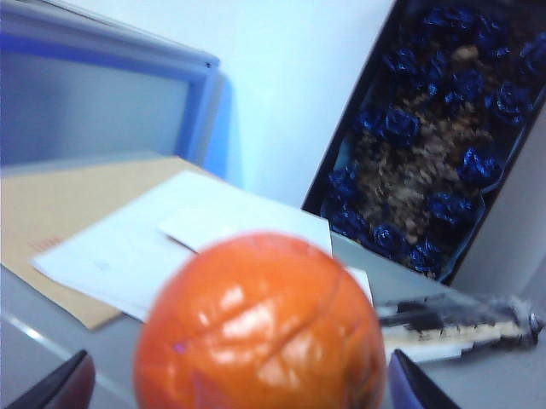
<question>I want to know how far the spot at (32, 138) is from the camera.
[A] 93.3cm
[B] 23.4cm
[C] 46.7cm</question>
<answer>C</answer>
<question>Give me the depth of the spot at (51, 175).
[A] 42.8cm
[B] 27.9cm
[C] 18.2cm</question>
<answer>B</answer>
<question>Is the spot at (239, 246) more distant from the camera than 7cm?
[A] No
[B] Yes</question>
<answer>B</answer>
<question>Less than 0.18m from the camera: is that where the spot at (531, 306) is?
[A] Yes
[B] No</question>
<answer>B</answer>
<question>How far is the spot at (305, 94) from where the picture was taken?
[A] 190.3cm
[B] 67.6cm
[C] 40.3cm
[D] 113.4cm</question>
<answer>B</answer>
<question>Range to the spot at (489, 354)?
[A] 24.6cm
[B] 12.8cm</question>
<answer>A</answer>
